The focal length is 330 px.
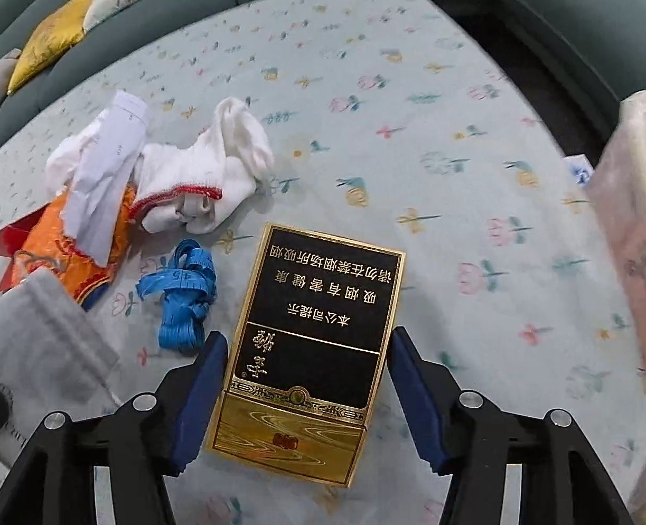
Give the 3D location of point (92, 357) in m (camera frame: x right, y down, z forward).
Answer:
(-0.117, 0.049, 0.132)

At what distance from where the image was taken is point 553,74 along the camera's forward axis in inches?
21.30

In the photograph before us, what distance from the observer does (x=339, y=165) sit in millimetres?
176

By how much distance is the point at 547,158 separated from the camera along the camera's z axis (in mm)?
153

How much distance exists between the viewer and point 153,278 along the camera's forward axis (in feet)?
0.482

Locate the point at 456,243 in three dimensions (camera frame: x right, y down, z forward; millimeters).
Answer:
(63, -9, 146)

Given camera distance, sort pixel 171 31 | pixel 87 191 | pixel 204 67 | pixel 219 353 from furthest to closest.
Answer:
pixel 171 31
pixel 204 67
pixel 87 191
pixel 219 353

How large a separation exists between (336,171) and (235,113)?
0.066 metres

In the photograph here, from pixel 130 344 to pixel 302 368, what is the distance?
0.110 meters

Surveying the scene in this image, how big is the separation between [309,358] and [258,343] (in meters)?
0.019

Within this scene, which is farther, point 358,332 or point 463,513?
point 358,332

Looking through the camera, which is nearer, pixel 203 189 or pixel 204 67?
pixel 203 189

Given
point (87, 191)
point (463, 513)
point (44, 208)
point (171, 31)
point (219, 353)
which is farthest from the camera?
point (171, 31)

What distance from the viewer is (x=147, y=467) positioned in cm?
5.1

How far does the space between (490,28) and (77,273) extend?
49.82 inches

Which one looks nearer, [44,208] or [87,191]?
[87,191]

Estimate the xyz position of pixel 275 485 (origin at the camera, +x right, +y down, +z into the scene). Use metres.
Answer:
(-0.019, 0.096, 0.117)

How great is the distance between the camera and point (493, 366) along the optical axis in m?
0.121

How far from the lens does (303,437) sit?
0.340 ft

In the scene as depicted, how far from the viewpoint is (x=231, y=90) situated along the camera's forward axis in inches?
8.98

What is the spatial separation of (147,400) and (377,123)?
0.182 meters

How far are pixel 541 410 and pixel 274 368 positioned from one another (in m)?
0.115

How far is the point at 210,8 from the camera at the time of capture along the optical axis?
0.571m
